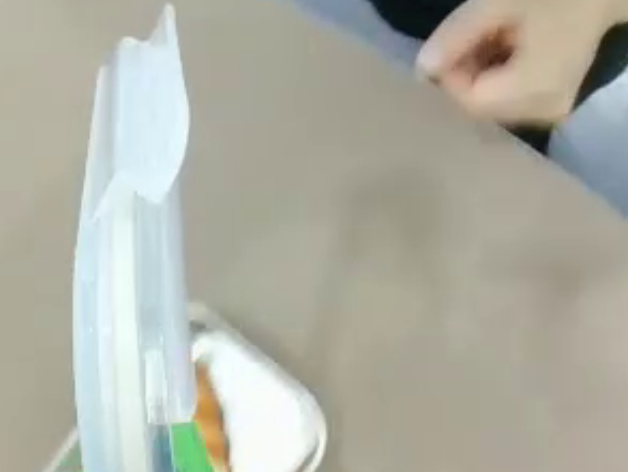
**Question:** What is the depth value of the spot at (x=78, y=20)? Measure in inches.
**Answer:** Estimated at 22.1 in.

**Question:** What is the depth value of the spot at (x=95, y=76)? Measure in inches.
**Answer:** Estimated at 21.7 in.

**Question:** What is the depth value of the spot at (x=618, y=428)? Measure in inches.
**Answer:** Estimated at 17.7 in.

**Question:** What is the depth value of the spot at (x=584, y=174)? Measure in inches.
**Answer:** Estimated at 52.3 in.

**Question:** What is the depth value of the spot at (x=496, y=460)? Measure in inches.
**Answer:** Estimated at 18.1 in.

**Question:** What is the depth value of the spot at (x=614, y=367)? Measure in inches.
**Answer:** Estimated at 17.9 in.

